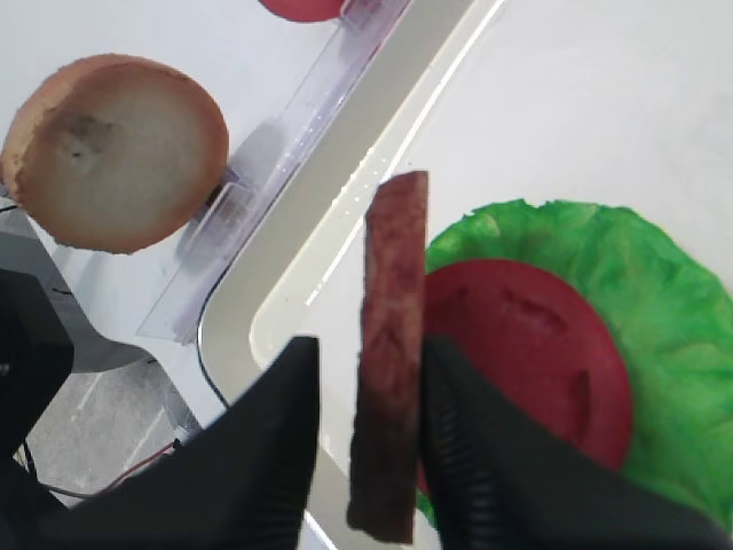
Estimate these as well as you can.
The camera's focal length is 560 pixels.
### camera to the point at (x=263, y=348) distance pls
Depth: 26.6 centimeters.

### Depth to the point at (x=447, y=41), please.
Roughly 24.7 centimeters from the viewpoint.

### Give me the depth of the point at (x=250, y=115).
About 30.4 centimeters from the camera.

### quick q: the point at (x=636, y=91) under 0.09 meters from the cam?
No

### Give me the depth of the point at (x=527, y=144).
22.0 centimeters or so.

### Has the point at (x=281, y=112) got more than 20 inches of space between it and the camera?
No

